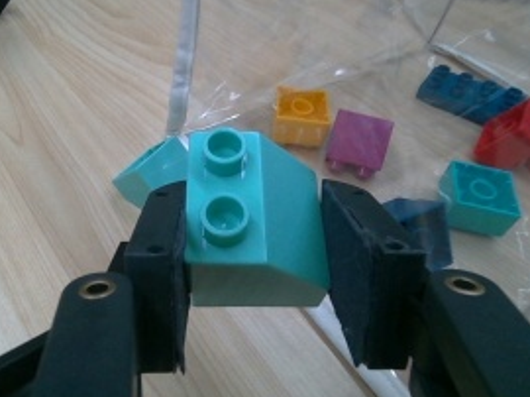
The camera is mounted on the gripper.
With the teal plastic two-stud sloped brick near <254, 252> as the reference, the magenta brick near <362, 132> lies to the right in the picture.
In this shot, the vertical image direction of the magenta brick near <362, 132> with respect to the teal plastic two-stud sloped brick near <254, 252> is up.
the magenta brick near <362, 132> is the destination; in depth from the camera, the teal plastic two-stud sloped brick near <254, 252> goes farther
